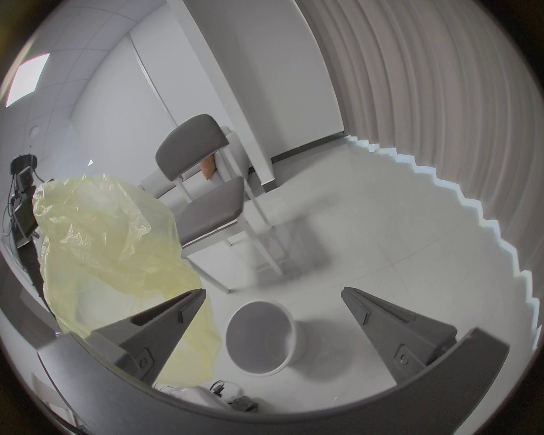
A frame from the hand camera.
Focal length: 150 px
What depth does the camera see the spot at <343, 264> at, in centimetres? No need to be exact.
roughly 62 centimetres
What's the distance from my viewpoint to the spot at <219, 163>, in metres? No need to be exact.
roughly 1.18 metres
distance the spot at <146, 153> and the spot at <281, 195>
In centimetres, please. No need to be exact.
roughly 212 centimetres
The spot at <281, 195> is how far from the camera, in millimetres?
roughly 1279 millimetres
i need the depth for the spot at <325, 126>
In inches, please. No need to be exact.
roughly 66 inches
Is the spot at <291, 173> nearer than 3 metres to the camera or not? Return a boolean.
true
